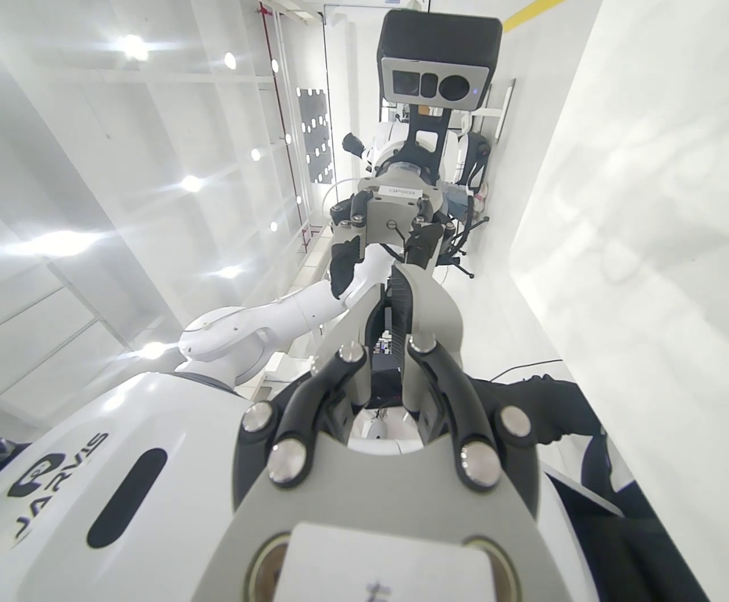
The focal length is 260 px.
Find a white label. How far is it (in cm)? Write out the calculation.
Pixel: (330, 563)
Edge pixels: (284, 562), (488, 562)
Span in pixels = 488 - 284 = 204 px
Physical span ≈ 3.6 cm
Distance = focal length * physical span / span in pixels = 260 * 3.6 / 204 = 4.6 cm
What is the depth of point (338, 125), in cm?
545.6
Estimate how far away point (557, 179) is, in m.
0.406
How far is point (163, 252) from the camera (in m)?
3.403
